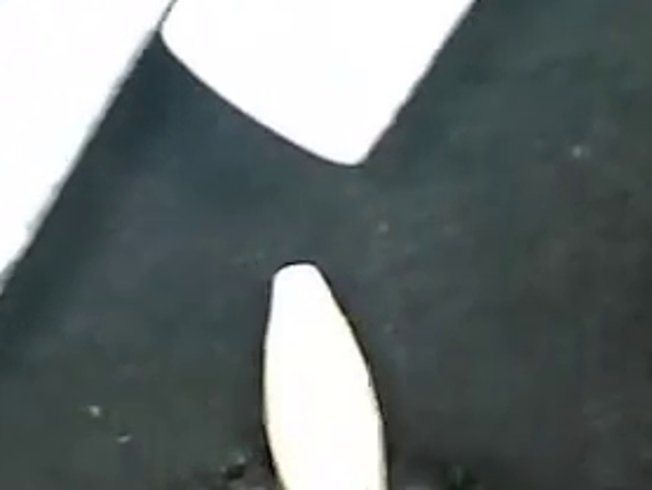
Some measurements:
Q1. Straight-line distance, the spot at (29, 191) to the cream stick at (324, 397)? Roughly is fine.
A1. approx. 39 millimetres

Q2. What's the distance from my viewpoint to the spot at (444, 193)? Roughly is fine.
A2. approx. 114 millimetres

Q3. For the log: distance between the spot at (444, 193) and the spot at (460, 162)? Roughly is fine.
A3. approx. 4 millimetres

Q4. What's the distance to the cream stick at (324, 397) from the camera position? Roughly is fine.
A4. approx. 121 millimetres

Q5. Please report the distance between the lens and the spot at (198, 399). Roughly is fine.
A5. approx. 121 millimetres

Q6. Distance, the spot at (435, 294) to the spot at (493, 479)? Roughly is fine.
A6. approx. 26 millimetres

